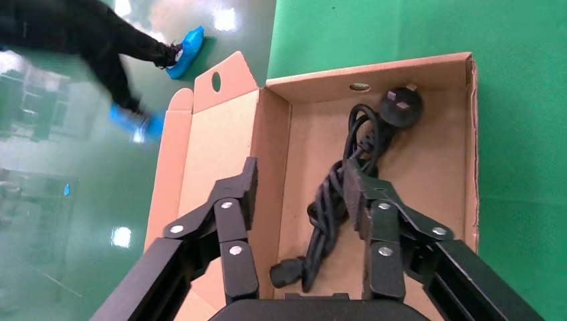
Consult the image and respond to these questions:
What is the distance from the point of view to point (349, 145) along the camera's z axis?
0.27 m

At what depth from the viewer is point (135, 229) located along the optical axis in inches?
18.22

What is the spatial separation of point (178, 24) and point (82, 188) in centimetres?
36.9

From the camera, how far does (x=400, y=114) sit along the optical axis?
241 mm

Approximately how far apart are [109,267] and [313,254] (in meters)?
0.39

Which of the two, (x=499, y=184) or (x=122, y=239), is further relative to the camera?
(x=122, y=239)

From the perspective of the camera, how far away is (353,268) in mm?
272

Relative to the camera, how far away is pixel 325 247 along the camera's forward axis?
0.887ft

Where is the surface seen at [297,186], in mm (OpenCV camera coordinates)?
(15, 24, 317)

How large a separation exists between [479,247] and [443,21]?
203 mm

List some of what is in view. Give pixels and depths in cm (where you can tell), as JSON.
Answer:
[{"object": "round plug", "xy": [401, 106], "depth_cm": 24.0}, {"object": "power cord", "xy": [335, 201]}]

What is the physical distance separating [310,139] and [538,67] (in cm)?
20.1

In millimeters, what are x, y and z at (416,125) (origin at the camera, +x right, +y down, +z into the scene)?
(119, -35, 260)

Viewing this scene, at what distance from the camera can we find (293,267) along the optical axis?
28.1 centimetres

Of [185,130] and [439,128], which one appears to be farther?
[185,130]

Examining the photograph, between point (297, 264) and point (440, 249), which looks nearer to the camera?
point (440, 249)

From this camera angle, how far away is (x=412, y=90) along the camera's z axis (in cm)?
24.7

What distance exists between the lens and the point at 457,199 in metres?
0.23
